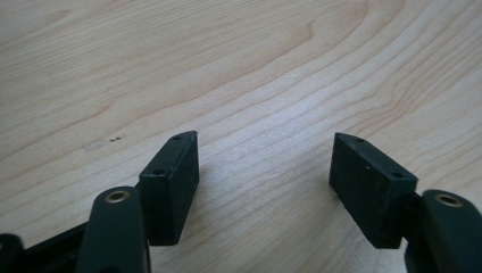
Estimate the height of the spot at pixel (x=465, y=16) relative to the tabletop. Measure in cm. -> 0.0 cm.
